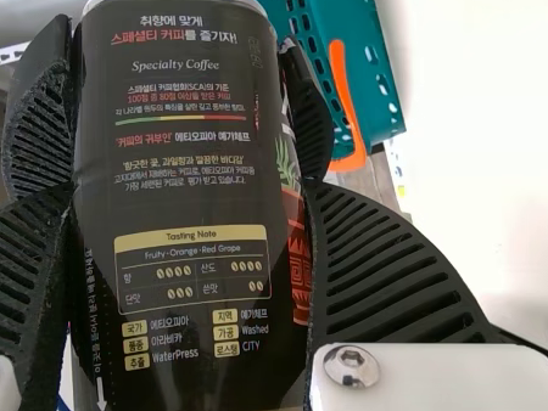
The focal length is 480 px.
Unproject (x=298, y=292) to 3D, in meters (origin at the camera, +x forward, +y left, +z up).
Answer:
(0.101, -0.005, -0.018)

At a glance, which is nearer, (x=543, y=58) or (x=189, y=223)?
(x=189, y=223)

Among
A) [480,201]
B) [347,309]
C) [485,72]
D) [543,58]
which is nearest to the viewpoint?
[347,309]

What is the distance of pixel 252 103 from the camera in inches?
4.25

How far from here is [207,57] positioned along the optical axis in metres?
0.106

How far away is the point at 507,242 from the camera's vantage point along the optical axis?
41.9cm

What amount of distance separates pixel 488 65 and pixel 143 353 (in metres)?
0.366

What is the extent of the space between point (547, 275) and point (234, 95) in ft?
1.194

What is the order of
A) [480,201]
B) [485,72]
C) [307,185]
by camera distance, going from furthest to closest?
[480,201] → [485,72] → [307,185]

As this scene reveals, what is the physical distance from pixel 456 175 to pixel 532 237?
94 millimetres

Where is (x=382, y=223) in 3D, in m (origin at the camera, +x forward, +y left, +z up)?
(0.103, -0.023, -0.004)

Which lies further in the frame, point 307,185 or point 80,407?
point 307,185

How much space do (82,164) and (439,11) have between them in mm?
386

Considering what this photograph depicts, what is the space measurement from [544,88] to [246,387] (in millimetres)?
324

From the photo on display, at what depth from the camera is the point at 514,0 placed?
13.03 inches

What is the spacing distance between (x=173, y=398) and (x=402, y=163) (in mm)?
500

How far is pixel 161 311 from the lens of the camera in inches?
3.56

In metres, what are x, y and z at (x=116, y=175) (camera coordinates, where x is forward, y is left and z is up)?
(0.097, 0.033, 0.006)

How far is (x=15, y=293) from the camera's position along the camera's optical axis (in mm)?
80

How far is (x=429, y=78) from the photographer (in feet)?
1.472

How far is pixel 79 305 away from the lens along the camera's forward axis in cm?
9.5

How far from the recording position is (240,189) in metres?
0.100

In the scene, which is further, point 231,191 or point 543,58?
point 543,58
